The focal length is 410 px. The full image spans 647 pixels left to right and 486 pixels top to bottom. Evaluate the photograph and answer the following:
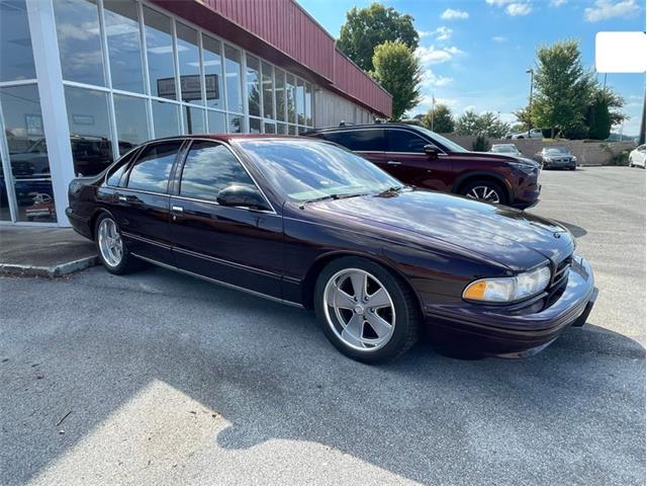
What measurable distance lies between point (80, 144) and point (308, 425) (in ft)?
22.1

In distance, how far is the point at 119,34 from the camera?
24.5ft

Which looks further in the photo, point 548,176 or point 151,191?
point 548,176

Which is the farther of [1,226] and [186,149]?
[1,226]

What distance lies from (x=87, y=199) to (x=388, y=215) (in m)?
3.71

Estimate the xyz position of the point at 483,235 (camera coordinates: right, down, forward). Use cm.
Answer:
(100, -5, 255)

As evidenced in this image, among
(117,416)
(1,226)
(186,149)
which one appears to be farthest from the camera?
(1,226)

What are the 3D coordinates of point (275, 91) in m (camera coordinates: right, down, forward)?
(-1.50, -4.72, 12.79)

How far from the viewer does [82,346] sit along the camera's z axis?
9.73 feet

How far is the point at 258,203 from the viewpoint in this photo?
300 cm

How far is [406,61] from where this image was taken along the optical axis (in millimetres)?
36688

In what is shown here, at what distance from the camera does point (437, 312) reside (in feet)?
7.68

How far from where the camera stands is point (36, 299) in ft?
12.8

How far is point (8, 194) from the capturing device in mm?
7367

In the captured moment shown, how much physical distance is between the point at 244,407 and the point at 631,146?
39922 mm

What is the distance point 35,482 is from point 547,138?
4750 centimetres

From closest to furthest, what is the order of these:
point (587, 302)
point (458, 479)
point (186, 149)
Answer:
point (458, 479) → point (587, 302) → point (186, 149)

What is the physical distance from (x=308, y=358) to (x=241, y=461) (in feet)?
3.15

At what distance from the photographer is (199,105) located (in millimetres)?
9477

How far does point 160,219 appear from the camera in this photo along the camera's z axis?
3.79 m

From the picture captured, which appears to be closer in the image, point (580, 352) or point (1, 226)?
point (580, 352)

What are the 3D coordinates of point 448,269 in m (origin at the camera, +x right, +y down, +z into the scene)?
(0.70, 0.15, 2.29)

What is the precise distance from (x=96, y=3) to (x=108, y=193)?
468cm
